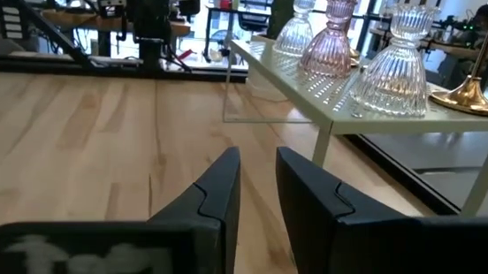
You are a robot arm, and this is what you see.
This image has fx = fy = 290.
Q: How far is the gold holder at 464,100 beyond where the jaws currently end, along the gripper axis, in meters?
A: 0.174 m
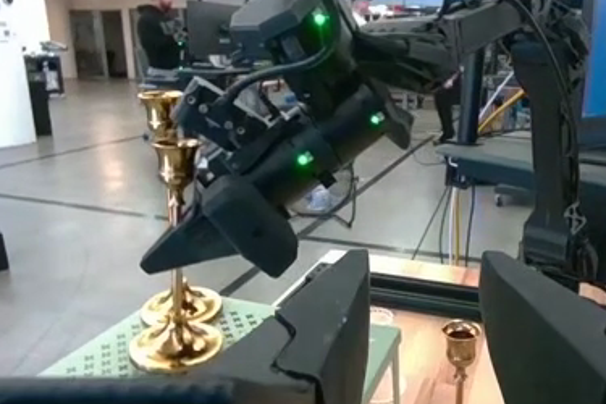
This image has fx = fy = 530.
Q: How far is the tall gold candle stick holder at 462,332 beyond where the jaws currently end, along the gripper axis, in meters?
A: 0.265 m
